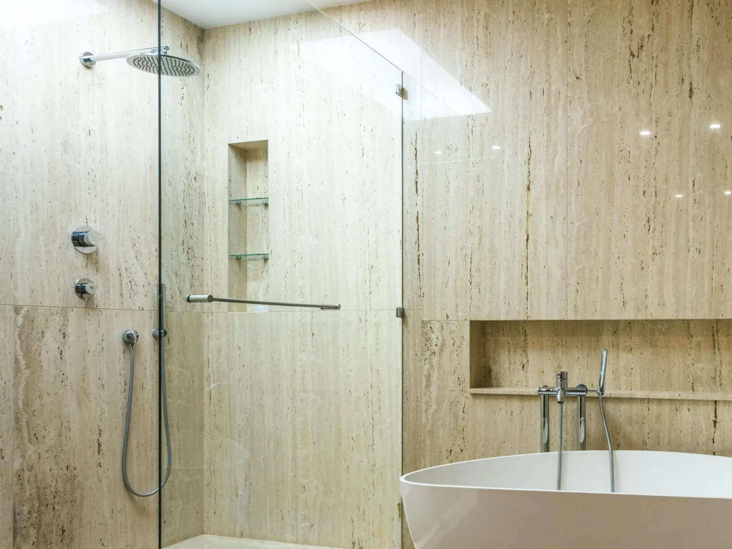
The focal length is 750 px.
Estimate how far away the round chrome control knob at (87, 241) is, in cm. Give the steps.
Opposite edges: (70, 238), (100, 238)
Real size ≈ 13.1 cm
Apparent size = 100 − 70 = 30 px
Depth = focal length × real size / apparent size = 750 × 13.1 / 30 = 327.5 cm
